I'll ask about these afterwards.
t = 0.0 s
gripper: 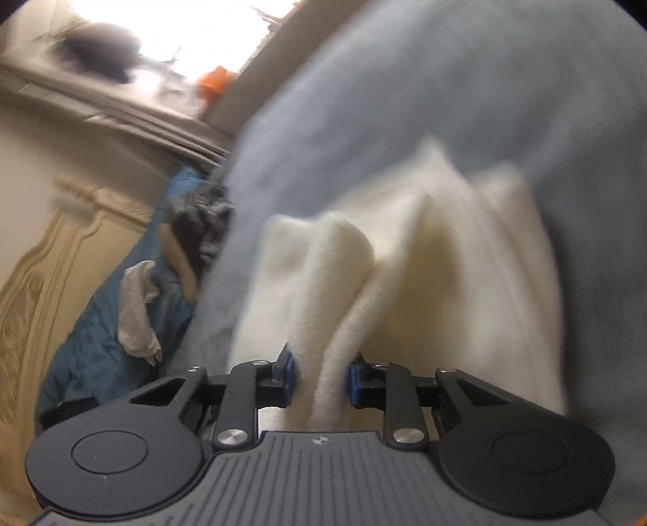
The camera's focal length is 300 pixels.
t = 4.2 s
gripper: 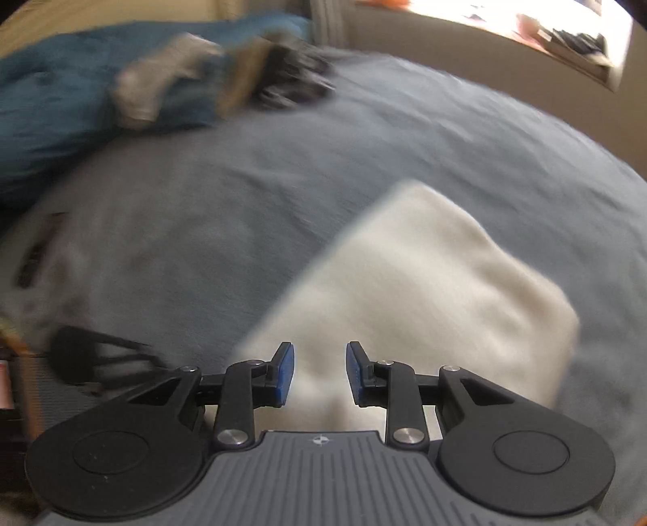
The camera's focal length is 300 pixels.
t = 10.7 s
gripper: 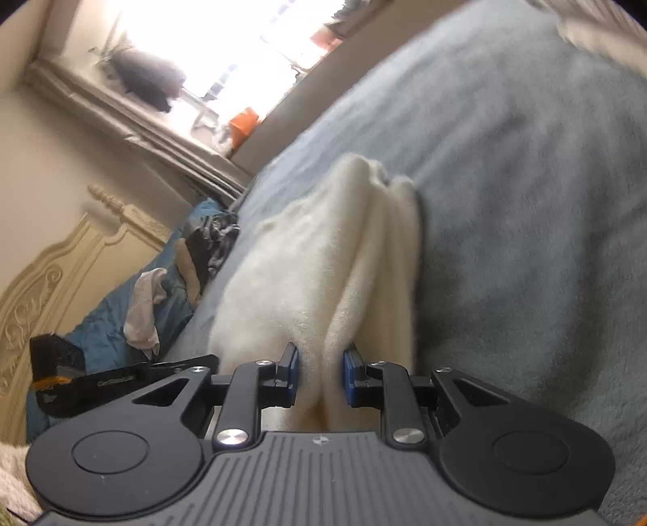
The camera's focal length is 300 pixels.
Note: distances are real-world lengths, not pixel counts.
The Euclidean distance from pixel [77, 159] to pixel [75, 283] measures 923mm.
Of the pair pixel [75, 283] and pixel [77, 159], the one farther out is pixel [77, 159].
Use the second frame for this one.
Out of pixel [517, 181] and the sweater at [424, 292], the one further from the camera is pixel [517, 181].
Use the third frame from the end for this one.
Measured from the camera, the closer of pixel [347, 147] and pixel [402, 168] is pixel [402, 168].
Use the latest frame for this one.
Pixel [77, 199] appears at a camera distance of 1360mm.
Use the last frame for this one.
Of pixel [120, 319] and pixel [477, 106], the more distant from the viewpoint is pixel [120, 319].
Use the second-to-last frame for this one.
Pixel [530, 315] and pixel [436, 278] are 94mm apart.
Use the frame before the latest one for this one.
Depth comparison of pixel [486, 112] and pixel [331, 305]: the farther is pixel [486, 112].
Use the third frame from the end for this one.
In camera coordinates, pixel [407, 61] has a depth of 316mm.
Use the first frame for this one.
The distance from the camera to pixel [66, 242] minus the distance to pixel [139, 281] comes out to 385mm.
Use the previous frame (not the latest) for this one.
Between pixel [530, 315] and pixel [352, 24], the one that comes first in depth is pixel [530, 315].
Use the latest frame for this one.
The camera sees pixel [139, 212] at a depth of 1558mm.
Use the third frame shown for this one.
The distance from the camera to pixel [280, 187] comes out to 675mm.
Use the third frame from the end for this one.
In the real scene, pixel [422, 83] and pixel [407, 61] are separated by 77mm, point to point.
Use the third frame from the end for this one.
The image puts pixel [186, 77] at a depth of 1880mm.
